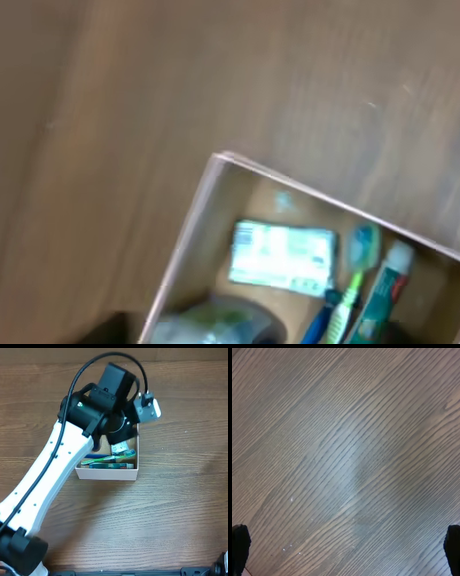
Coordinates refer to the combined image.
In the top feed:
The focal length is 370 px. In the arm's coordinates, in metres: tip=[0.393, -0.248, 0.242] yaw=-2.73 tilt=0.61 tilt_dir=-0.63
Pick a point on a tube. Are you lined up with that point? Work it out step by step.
Tube: at (376, 319)
Where the gripper would land if lowered straight down: (345, 255)
Gap right in the picture ~ 0.026 m
Gap up in the picture ~ -0.050 m
Picture right, in the arm's axes = (cos(yaw), sin(yaw)) = (cos(-2.73), sin(-2.73)) = (-0.916, -0.400)
Picture up, in the arm's axes = (-sin(yaw), cos(yaw)) = (0.400, -0.916)
Move = gap right * picture right + gap up * picture up = 0.026 * (-0.916, -0.400) + (-0.050) * (0.400, -0.916) = (-0.044, 0.035) m
Target = tip + move = (0.393, -0.248) + (-0.044, 0.035) = (0.349, -0.213) m
Distance to move = sqrt((-0.044)**2 + 0.035**2) = 0.056 m
Lined up (within 0.02 m)? 0.056 >= 0.02, so no
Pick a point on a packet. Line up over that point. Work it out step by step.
Packet: at (280, 256)
Where the gripper would land if lowered straight down: (345, 255)
Gap right in the picture ~ -0.051 m
Gap up in the picture ~ 0.000 m
Picture right, in the arm's axes = (cos(yaw), sin(yaw)) = (cos(-2.73), sin(-2.73)) = (-0.916, -0.400)
Picture up, in the arm's axes = (-sin(yaw), cos(yaw)) = (0.400, -0.916)
Move = gap right * picture right + gap up * picture up = -0.051 * (-0.916, -0.400) + 0.000 * (0.400, -0.916) = (0.047, 0.020) m
Target = tip + move = (0.393, -0.248) + (0.047, 0.020) = (0.440, -0.228) m
Distance to move = sqrt(0.047**2 + 0.020**2) = 0.051 m
Lined up before the move (within 0.02 m)? 0.051 >= 0.02, so no
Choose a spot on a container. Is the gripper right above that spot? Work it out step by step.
Container: at (186, 240)
Where the gripper would land if lowered straight down: (345, 255)
Gap right in the picture ~ -0.102 m
Gap up in the picture ~ 0.014 m
Picture right, in the arm's axes = (cos(yaw), sin(yaw)) = (cos(-2.73), sin(-2.73)) = (-0.916, -0.400)
Picture up, in the arm's axes = (-sin(yaw), cos(yaw)) = (0.400, -0.916)
Move = gap right * picture right + gap up * picture up = -0.102 * (-0.916, -0.400) + 0.014 * (0.400, -0.916) = (0.099, 0.028) m
Target = tip + move = (0.393, -0.248) + (0.099, 0.028) = (0.492, -0.220) m
Distance to move = sqrt(0.099**2 + 0.028**2) = 0.103 m
Lined up (within 0.02 m)? 0.103 >= 0.02, so no
